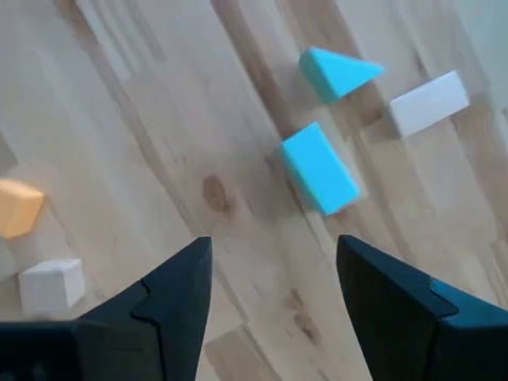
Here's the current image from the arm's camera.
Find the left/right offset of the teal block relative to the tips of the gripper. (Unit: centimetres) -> 4.1 cm to the right
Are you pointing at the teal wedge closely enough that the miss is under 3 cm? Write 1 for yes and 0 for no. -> 0
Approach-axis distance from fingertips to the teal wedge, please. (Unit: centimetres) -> about 15.8 cm
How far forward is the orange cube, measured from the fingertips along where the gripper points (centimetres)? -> about 11.1 cm
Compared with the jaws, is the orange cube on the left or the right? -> left
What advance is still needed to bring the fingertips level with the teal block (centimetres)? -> about 13.5 cm
